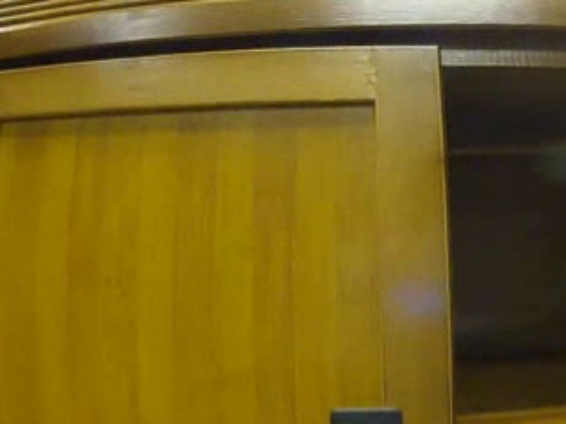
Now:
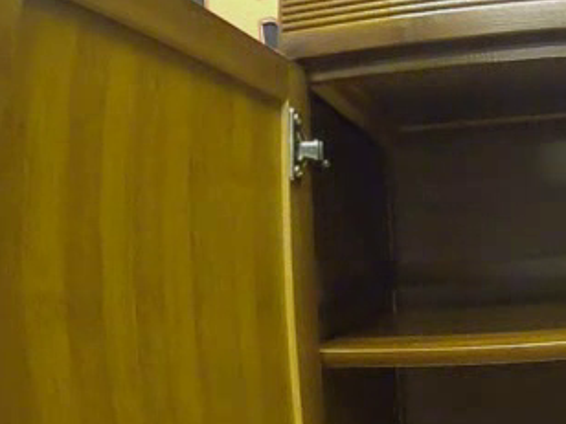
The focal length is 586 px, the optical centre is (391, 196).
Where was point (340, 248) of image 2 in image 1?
hidden
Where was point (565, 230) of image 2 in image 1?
hidden
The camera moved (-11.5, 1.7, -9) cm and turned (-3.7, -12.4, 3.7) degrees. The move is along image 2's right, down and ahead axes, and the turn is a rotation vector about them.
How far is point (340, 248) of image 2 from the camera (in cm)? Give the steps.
Match in image 1: hidden, so can't triangulate
Estimated depth ≈ 51.2 cm
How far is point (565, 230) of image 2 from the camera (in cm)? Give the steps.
Match in image 1: hidden, so can't triangulate
Estimated depth ≈ 70.3 cm
